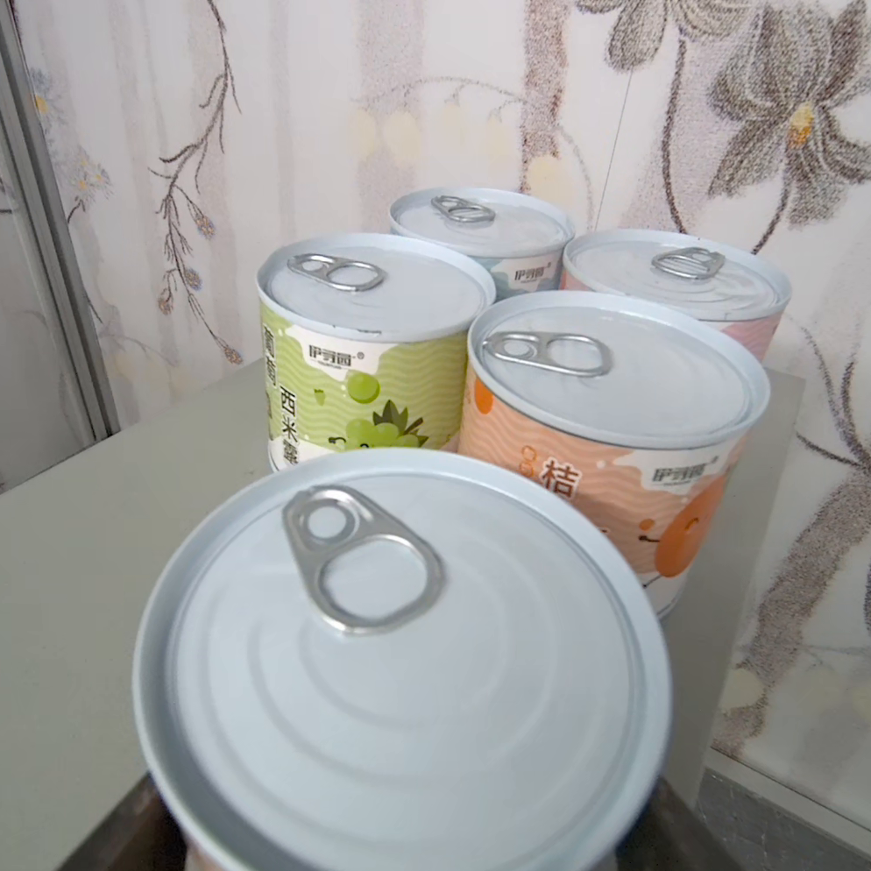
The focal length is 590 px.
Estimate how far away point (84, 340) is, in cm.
75.8
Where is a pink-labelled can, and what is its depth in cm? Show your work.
Position in the image: (676, 270)
Endpoints: (573, 240), (781, 316)
Span in the image = √((781 - 573)² + (316 - 240)²) = 221 px
Actual span ≈ 7.4 cm
Distance from the camera = focal length · actual span / span in the image = 590 · 7.4 / 221 = 19.8 cm
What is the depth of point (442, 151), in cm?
43.5
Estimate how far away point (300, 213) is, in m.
0.52
